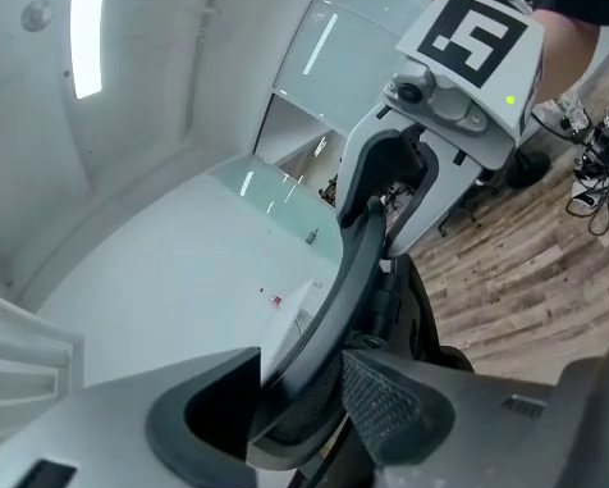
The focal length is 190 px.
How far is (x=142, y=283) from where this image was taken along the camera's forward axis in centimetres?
129.4

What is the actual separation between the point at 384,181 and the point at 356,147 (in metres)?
0.042

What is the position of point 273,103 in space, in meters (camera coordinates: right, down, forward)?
(-0.390, -1.807, 2.162)

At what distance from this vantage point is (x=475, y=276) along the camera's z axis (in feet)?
3.677

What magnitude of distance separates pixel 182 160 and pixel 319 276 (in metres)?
2.492

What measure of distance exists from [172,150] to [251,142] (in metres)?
1.193

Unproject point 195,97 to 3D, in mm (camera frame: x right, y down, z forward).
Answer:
(-1605, -2200, 2269)

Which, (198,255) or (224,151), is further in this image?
(224,151)

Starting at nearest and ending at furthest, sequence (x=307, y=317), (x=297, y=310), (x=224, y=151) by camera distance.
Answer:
1. (x=297, y=310)
2. (x=307, y=317)
3. (x=224, y=151)

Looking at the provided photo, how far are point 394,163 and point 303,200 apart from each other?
98.54 inches

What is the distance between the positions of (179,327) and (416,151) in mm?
1707

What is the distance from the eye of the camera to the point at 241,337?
1413 mm

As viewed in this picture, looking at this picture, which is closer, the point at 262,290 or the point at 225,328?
the point at 225,328

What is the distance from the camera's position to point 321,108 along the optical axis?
6.289 feet

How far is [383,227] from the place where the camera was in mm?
148

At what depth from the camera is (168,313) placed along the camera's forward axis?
127.7cm

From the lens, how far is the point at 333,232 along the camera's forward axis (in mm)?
2455

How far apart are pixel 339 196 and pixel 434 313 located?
1570 mm

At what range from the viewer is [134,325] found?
110.8 centimetres

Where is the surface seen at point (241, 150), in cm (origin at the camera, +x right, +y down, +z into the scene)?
(-95.6, -143.5, 271.9)

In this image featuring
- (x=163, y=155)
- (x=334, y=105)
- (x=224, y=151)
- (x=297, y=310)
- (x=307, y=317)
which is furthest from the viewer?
(x=224, y=151)

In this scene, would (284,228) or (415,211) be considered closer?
(415,211)

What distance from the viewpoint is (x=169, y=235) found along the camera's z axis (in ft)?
5.289
